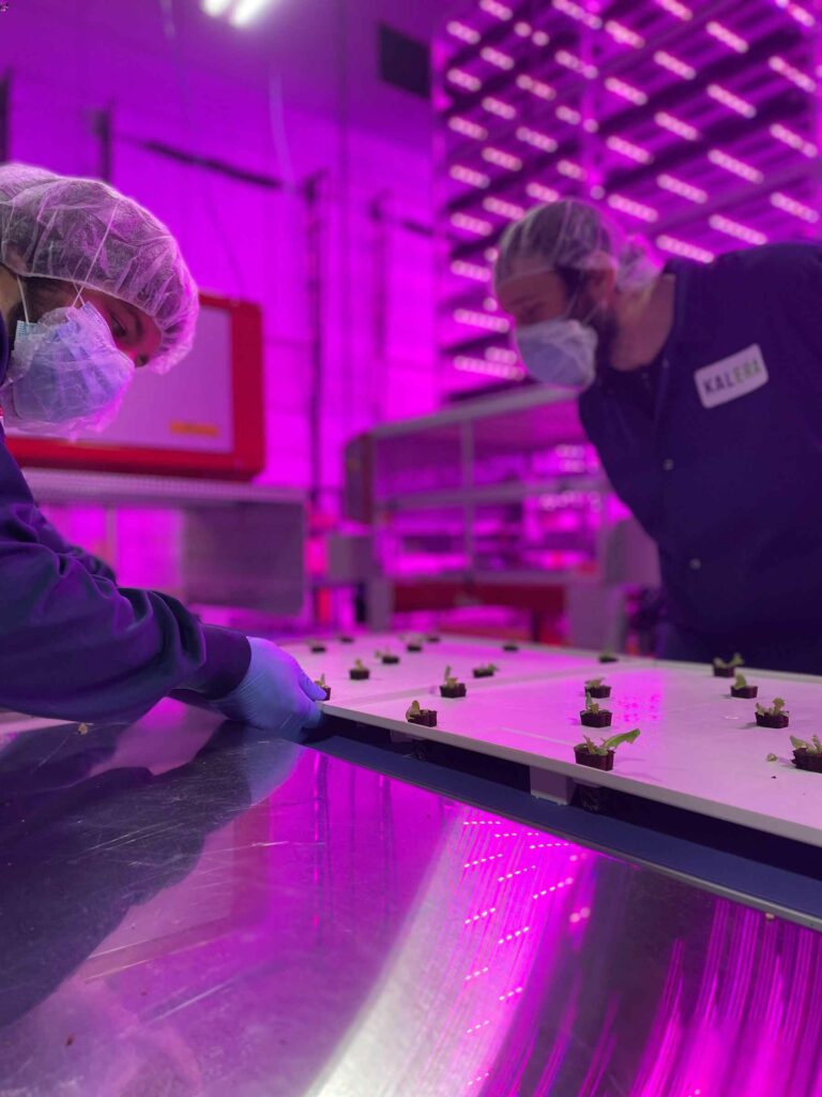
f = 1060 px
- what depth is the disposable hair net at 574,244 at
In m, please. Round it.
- About 1.64 m from the camera.
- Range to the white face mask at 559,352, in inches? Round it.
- Somewhere near 66 in.
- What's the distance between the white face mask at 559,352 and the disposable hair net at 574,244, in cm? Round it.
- Around 16 cm.
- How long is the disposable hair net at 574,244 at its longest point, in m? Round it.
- around 0.24 m
